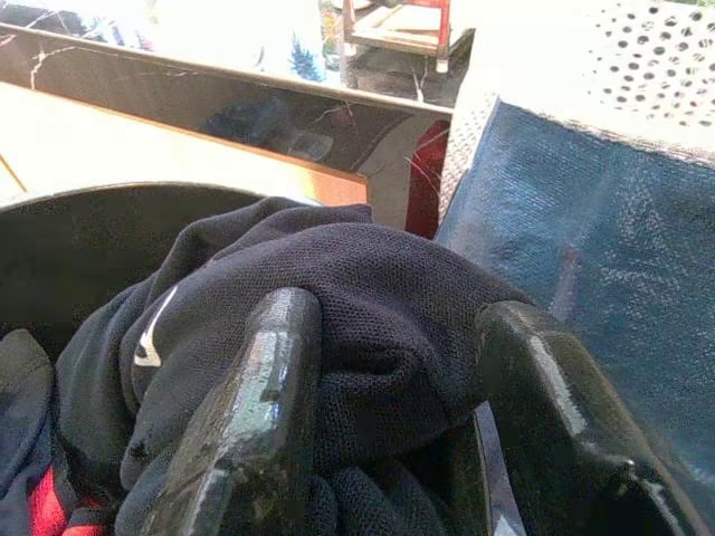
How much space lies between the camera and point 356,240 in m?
0.119

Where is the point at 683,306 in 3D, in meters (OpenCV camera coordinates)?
(0.181, 0.022, 0.252)

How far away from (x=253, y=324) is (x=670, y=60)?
8.47 inches

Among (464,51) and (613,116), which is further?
(464,51)

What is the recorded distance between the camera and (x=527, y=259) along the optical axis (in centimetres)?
31.7

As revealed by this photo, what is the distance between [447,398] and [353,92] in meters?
0.390

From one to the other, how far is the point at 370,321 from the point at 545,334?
0.132ft

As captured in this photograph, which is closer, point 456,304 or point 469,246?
point 456,304

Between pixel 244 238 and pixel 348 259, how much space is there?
56mm

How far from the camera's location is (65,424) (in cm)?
20.0

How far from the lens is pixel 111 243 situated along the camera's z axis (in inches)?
8.91

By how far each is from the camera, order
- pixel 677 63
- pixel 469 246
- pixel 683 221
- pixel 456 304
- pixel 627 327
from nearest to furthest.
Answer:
1. pixel 456 304
2. pixel 677 63
3. pixel 683 221
4. pixel 627 327
5. pixel 469 246

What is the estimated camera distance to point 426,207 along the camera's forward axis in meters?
0.477

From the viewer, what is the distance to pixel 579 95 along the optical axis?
23.3 centimetres

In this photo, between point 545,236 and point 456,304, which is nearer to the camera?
point 456,304

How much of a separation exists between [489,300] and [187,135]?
2.037 feet

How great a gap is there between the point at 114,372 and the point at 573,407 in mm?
173

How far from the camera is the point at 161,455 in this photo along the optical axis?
106 mm

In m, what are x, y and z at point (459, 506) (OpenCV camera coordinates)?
(0.024, 0.058, 0.109)

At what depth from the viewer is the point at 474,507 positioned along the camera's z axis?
0.106 meters

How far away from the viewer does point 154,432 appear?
0.370 feet

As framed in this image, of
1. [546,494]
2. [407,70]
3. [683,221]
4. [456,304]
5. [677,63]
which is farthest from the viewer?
[407,70]

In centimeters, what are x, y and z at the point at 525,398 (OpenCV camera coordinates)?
(2.7, 2.2, 7.4)
